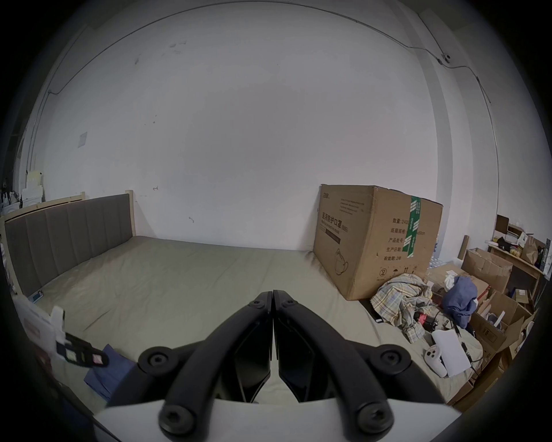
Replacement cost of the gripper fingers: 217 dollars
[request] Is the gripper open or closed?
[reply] Closed, or nearly so.
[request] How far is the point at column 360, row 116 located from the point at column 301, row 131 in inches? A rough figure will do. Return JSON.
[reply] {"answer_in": 20}
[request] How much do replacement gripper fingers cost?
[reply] 217 dollars
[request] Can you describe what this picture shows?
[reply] A wide-angle view from above a black gripper shows a bed with a pale sheet and a grey headboard against a white wall, with a big cardboard box and a pile of clutter on the right.
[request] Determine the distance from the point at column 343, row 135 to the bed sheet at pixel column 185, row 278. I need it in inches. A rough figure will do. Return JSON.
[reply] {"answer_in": 53}
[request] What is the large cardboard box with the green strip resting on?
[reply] It is resting on the bed.
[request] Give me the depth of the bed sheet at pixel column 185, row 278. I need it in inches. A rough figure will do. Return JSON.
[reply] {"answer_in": 26}
